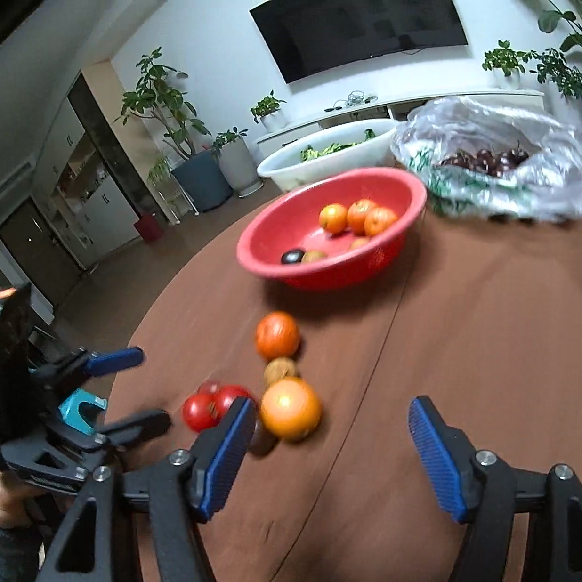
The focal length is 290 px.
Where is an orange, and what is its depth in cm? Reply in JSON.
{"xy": [292, 407], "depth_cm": 16.5}
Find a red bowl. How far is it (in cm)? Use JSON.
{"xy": [289, 224], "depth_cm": 32.5}
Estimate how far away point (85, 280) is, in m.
3.363
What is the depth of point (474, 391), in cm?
15.9
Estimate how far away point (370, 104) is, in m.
1.420
